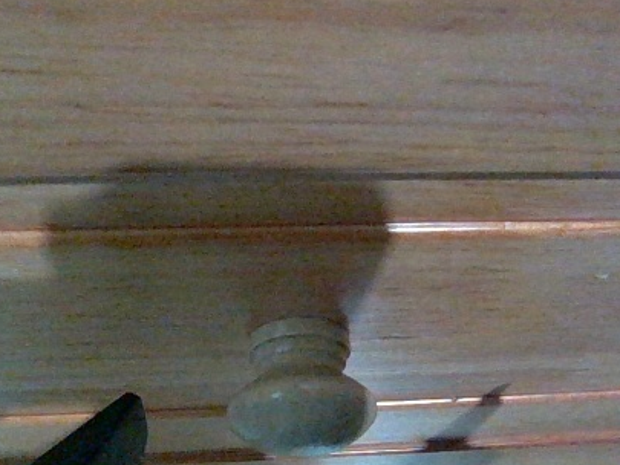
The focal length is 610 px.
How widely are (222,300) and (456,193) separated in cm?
3.8

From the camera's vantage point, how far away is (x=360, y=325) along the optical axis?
0.324ft

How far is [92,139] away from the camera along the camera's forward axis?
65 millimetres

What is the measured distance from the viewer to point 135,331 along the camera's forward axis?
96mm

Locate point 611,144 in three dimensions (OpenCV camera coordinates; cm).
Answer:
(3.4, -1.0, 6.9)

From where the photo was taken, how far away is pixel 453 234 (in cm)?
8.0

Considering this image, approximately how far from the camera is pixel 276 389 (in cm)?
8.7

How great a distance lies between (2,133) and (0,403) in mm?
75

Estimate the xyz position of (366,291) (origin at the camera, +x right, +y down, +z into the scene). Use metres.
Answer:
(0.008, 0.009, 0.090)

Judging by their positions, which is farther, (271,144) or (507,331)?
(507,331)

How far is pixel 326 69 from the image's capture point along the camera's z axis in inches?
2.35

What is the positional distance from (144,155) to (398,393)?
80 mm

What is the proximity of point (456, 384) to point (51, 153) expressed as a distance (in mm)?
90

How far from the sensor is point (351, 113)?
0.06 m

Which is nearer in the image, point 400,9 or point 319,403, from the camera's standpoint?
point 400,9

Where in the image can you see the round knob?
[300, 404]

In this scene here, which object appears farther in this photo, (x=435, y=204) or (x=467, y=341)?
(x=467, y=341)

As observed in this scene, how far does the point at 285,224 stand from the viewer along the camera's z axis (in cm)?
7.7
